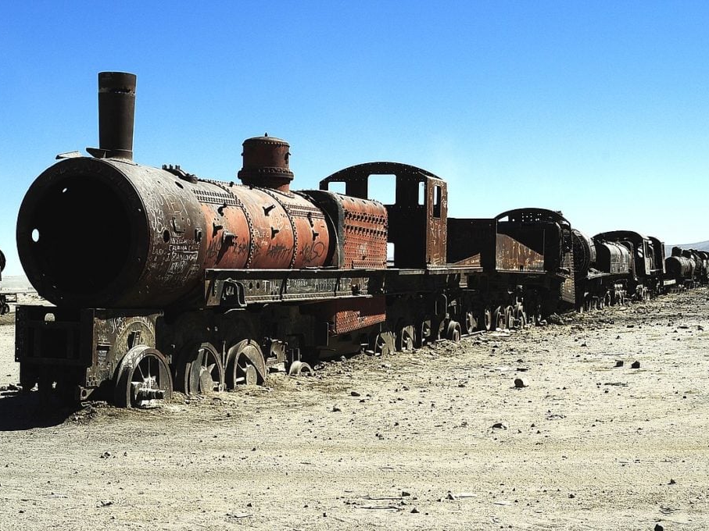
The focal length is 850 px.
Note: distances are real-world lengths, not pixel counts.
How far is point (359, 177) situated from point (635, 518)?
1239cm

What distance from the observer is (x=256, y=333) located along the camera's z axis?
11.9m

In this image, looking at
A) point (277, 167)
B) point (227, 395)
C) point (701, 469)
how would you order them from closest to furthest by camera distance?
point (701, 469)
point (227, 395)
point (277, 167)

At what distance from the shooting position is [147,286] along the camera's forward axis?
9.59 meters

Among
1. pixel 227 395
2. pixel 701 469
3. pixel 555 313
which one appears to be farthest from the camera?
pixel 555 313

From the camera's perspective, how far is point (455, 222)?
20.8 metres

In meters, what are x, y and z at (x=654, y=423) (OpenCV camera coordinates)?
(3.16, 1.67, 8.87)

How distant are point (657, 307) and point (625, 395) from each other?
23846mm

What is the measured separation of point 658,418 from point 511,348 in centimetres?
823

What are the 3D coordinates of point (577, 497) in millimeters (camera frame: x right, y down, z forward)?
(1612, 1677, 6099)

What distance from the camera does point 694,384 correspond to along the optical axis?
37.7ft

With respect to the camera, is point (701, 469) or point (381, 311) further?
point (381, 311)

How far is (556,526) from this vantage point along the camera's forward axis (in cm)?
538

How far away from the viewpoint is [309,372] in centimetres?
1310

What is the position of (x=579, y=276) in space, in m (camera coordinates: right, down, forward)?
(7.84, 0.39, 29.35)

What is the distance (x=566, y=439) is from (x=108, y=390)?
4955 mm

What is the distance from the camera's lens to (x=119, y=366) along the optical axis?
30.8 feet

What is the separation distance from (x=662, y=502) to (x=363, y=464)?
251 cm

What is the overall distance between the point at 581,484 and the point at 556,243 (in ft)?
65.9

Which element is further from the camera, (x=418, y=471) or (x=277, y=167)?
(x=277, y=167)

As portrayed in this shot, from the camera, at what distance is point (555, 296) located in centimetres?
2609

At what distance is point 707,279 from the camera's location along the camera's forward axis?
204 ft

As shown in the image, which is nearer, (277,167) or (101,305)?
(101,305)
